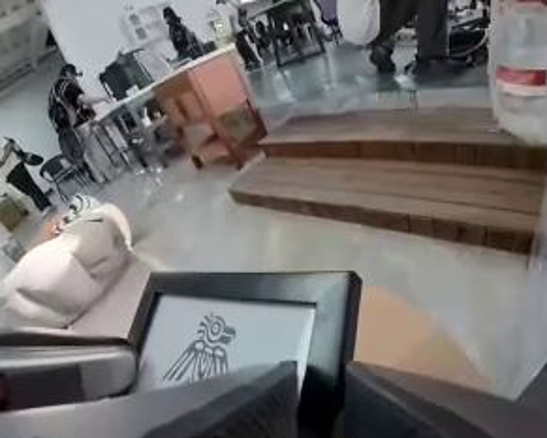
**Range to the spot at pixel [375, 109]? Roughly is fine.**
Its depth is about 145 centimetres.

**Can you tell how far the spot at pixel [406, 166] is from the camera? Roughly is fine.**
Around 111 centimetres.

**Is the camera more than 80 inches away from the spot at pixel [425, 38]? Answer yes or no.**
No

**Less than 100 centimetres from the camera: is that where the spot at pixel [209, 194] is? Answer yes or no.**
No

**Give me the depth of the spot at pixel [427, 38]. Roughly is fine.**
Depth: 124 centimetres.

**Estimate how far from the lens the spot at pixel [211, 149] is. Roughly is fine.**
Roughly 239 centimetres from the viewpoint.

